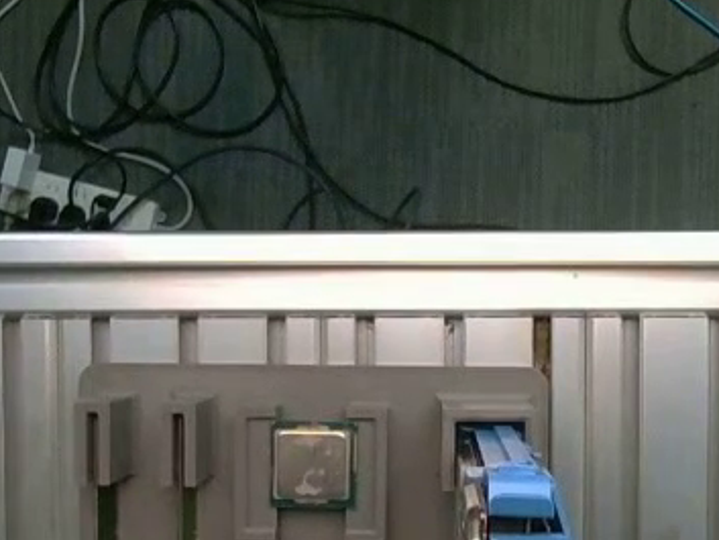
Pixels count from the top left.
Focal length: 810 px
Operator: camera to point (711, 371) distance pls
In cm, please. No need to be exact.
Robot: approximately 35 centimeters
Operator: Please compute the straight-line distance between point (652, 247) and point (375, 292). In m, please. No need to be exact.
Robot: approximately 0.13 meters
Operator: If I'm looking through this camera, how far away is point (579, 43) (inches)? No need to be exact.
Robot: approximately 47 inches
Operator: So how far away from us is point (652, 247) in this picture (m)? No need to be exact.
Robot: approximately 0.35 meters
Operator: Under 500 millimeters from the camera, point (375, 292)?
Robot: yes
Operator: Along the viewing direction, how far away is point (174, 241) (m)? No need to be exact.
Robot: approximately 0.37 meters
